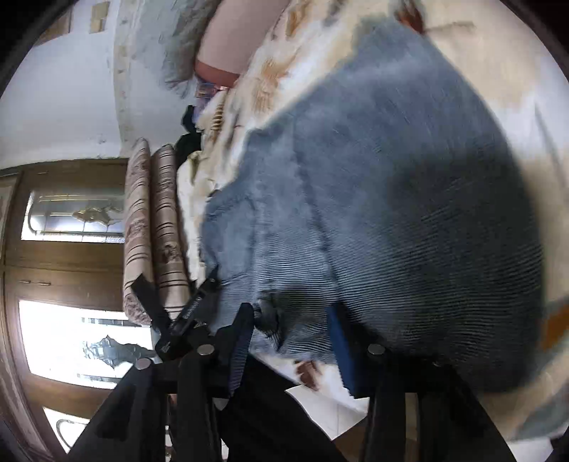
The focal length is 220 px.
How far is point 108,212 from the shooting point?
1017 millimetres

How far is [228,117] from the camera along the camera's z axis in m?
0.470

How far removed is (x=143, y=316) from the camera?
49.5cm

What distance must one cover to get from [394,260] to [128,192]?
0.846 metres

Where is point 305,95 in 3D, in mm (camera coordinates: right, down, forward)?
(14, -122, 141)

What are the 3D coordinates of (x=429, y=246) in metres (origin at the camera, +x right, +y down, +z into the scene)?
(0.056, -0.001, 0.074)

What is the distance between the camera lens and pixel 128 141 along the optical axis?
1.016 m

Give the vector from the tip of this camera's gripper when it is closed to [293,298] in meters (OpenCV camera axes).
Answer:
(0.003, -0.004, 0.015)

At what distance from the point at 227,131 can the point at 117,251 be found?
1065 millimetres

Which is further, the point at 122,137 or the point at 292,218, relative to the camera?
the point at 122,137

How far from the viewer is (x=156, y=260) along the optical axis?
0.602 meters

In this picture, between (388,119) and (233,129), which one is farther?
(233,129)

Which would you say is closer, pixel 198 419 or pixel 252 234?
pixel 198 419

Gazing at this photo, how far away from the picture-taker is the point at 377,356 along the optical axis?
0.070 metres

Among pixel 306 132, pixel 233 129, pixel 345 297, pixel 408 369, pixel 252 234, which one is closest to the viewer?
pixel 408 369

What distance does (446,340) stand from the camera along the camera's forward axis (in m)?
0.062

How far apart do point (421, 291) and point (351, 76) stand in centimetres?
12.8

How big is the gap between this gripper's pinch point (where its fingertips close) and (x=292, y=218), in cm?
6.1

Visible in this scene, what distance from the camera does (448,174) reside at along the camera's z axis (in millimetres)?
65

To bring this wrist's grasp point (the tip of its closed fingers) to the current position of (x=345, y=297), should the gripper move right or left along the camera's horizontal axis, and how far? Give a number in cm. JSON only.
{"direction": "right", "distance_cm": 2.9}

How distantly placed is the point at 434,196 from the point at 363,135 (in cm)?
5.1

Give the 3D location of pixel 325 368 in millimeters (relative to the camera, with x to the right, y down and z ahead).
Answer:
(27, 85, 138)

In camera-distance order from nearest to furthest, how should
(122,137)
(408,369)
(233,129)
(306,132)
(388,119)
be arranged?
(408,369) → (388,119) → (306,132) → (233,129) → (122,137)

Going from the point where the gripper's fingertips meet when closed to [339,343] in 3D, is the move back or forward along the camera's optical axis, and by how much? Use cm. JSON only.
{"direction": "back", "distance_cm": 4.3}

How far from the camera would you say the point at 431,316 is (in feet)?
0.231

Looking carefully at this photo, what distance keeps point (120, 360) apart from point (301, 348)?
4.628ft

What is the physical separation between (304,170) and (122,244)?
1.334 meters
